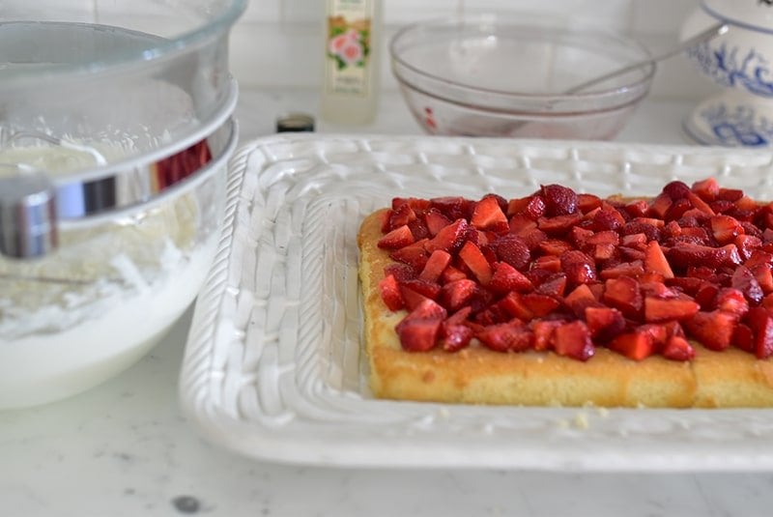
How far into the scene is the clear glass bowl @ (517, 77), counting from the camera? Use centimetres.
128.8cm.
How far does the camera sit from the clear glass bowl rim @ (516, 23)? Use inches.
50.5in.
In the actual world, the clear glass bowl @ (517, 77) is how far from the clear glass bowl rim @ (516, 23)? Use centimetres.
4.4cm.
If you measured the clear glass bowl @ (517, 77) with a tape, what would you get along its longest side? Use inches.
8.2in.
